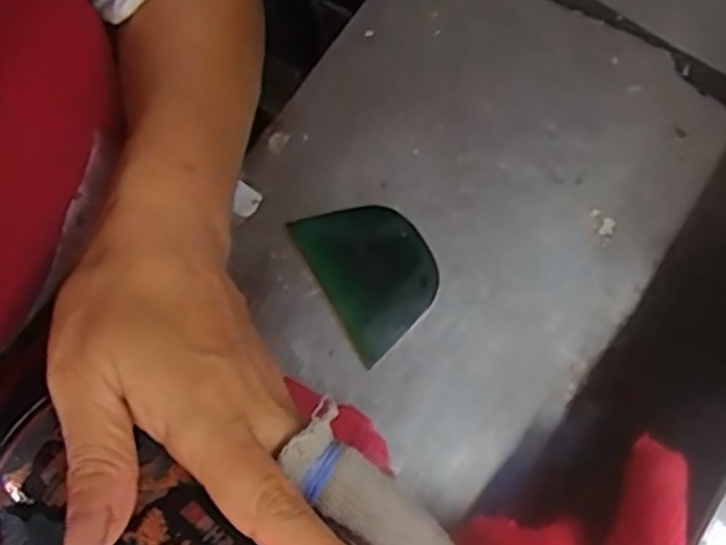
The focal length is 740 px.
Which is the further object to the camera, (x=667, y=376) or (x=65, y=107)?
(x=667, y=376)

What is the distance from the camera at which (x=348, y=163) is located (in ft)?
1.311

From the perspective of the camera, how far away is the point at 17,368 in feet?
1.170

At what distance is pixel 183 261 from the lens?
0.256 metres

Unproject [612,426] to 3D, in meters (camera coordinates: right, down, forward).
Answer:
(0.119, 0.073, 0.354)

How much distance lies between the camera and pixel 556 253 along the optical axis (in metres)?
0.384

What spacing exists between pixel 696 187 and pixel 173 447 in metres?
0.309

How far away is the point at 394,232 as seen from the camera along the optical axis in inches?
14.86

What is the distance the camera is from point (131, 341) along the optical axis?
0.746 feet

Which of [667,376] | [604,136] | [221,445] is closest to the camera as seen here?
[221,445]

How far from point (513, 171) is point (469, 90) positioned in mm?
53

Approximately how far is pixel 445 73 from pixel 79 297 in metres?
0.252

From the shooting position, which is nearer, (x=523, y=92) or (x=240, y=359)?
(x=240, y=359)

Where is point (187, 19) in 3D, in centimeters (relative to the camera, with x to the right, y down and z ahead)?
(-7.8, -11.2, 32.9)

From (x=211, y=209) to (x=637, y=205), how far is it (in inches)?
9.15

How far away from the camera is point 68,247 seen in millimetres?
325

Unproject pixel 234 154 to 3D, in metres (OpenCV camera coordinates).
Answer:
(-0.053, -0.048, 0.305)

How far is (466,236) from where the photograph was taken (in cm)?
38.8

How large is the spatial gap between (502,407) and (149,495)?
0.192 m

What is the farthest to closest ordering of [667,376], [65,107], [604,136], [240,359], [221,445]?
[604,136]
[667,376]
[65,107]
[240,359]
[221,445]

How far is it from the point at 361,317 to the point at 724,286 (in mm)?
185

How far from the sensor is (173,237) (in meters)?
0.260

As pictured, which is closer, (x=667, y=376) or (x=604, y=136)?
(x=667, y=376)
